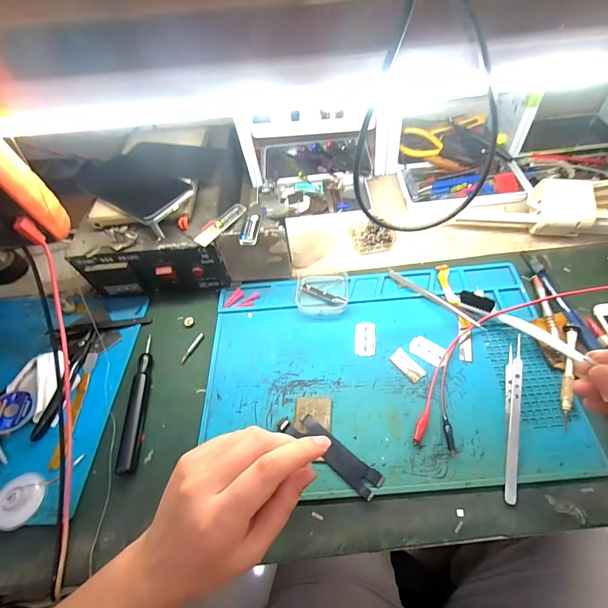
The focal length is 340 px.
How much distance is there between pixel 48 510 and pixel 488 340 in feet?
1.518

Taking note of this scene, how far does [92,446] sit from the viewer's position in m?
0.356

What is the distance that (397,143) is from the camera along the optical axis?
0.511 metres

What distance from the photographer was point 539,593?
428 millimetres

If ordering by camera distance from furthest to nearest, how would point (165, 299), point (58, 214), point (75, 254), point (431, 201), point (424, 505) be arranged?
1. point (431, 201)
2. point (165, 299)
3. point (75, 254)
4. point (58, 214)
5. point (424, 505)

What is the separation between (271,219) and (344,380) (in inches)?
7.93

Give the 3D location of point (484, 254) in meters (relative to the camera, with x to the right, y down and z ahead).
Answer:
(0.244, -0.067, 0.439)

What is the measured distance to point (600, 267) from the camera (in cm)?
40.4

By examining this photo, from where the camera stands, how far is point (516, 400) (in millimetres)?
311

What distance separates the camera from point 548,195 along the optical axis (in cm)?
42.0

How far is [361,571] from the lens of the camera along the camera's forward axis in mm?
436

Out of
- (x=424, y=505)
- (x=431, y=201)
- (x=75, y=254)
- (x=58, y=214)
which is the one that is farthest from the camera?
(x=431, y=201)

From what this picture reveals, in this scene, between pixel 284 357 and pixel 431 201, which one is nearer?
pixel 284 357

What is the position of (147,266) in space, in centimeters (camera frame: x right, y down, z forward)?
(-17.8, -4.4, 40.6)

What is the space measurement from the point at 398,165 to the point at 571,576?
2.084 ft

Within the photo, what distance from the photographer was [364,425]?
33.3 centimetres

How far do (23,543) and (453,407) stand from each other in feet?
1.342

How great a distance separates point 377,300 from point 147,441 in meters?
0.290

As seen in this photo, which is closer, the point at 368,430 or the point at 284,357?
the point at 368,430

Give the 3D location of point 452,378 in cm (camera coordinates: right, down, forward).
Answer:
(15.8, 7.8, 34.7)

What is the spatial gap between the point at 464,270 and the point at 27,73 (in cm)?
47.0

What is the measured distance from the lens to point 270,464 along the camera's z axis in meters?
0.208

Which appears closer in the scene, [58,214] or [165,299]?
[58,214]
